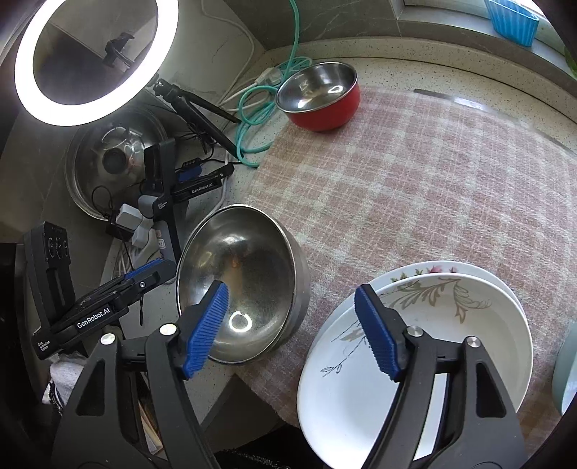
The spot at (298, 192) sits twenty-six centimetres from the camera.
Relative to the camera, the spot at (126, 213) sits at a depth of thirty-eight centimetres.
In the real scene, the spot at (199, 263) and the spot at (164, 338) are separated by sixteen centimetres, point to point.
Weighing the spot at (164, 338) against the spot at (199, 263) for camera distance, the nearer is the spot at (164, 338).
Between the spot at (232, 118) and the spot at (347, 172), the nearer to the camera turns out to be the spot at (347, 172).
